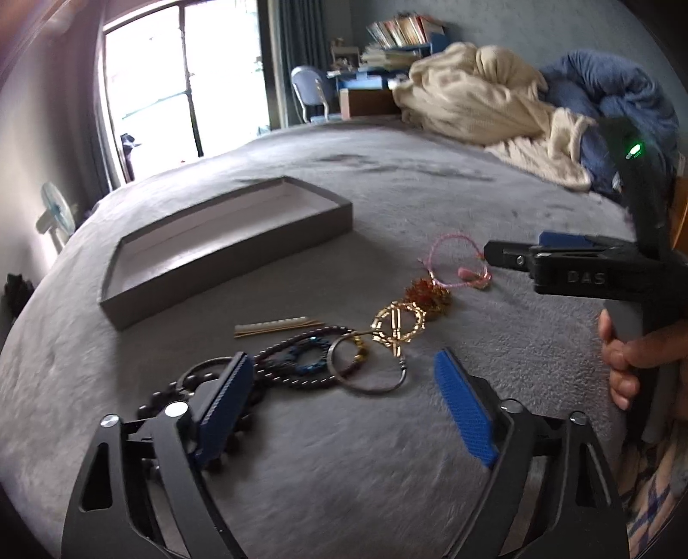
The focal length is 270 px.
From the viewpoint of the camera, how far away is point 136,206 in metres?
0.522

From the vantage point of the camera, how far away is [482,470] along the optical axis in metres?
0.091

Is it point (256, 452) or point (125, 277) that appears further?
point (125, 277)

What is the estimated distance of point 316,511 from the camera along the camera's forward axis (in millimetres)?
83

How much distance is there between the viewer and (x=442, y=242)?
0.913 feet

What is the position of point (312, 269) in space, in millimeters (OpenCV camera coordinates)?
(-30, -14, 251)

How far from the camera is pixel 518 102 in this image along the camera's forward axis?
0.587 meters

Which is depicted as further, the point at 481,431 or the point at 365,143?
the point at 365,143

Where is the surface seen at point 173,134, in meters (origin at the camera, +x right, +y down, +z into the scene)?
(-1.785, -1.569, 2.017)

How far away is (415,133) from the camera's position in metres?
0.971

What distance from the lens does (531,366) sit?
0.141m

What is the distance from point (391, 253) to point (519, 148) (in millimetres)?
775

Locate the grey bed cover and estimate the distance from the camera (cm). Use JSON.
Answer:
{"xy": [387, 463], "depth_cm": 10.0}

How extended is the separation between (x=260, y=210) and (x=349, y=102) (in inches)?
41.18

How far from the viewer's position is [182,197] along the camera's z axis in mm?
504

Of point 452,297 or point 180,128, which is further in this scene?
point 180,128

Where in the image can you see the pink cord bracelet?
(458, 262)

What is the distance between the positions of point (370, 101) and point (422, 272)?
1.246 m

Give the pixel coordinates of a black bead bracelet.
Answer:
[189,387]

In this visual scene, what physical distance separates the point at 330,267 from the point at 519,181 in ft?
1.844
